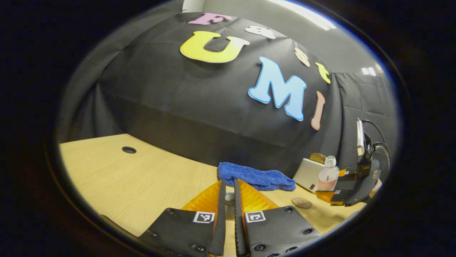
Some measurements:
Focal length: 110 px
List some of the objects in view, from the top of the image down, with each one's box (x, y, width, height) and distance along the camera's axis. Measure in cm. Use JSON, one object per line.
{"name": "blue letter M", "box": [248, 56, 58, 65], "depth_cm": 50.6}
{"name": "blue towel", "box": [218, 162, 78, 29], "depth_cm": 39.2}
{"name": "round wooden coaster", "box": [292, 197, 21, 12], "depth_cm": 25.9}

